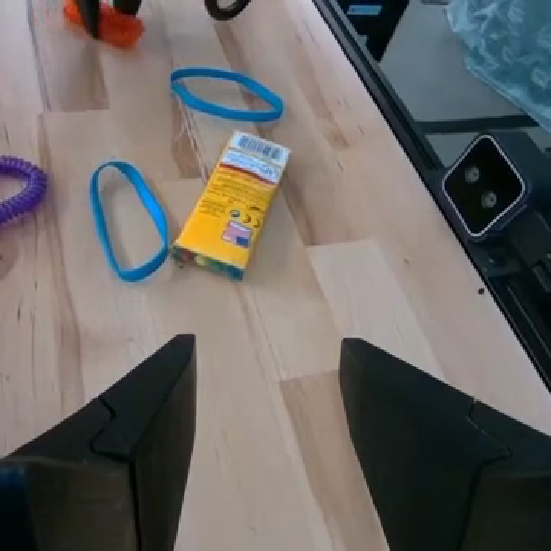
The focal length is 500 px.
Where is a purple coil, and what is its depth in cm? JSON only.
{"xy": [0, 166], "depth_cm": 26.1}
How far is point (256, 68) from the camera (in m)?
0.350
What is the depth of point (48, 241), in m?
0.247
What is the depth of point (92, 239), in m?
0.252
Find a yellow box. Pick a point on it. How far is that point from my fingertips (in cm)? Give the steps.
Where the fingertips would meet: at (269, 365), depth ≈ 11.0 cm
Yellow box: at (215, 244), depth ≈ 24.4 cm
Ahead = object depth − fingertip depth = 24.4 − 11.0 = 13.4 cm
Right of the fingertips ≈ -1.4 cm
Down from the fingertips ≈ -3.6 cm
Total distance = √(ahead² + right² + down²) = √(13.4² + (-1.4)² + (-3.6)²) = 13.9 cm
